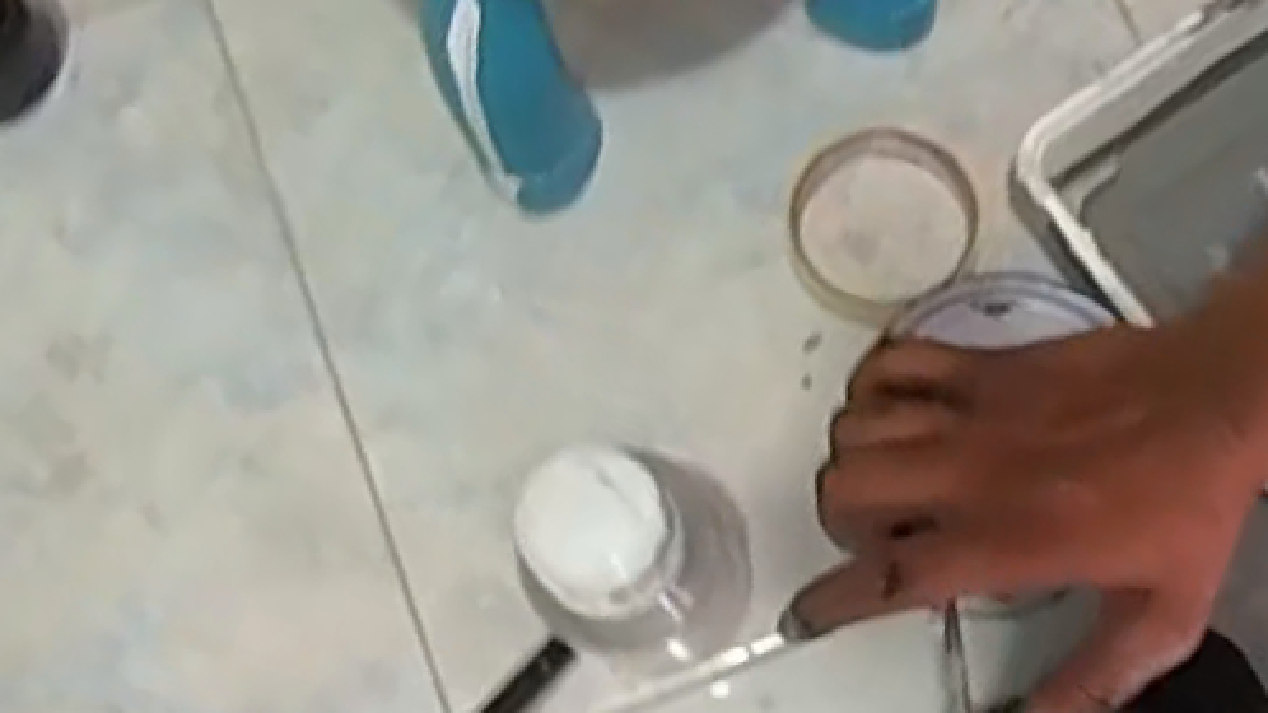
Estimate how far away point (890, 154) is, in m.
0.668
